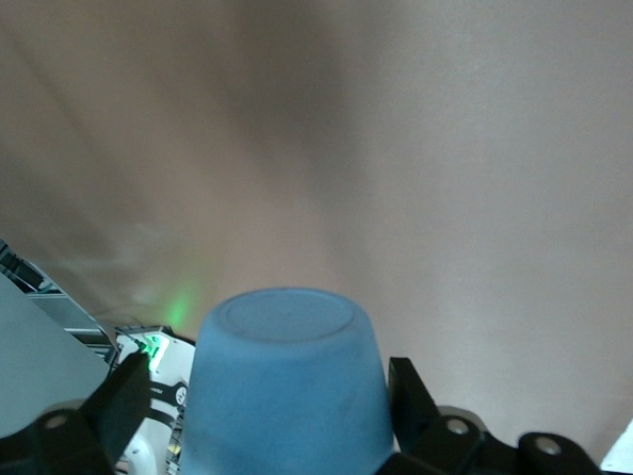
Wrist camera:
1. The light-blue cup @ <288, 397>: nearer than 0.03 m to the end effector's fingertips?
No.
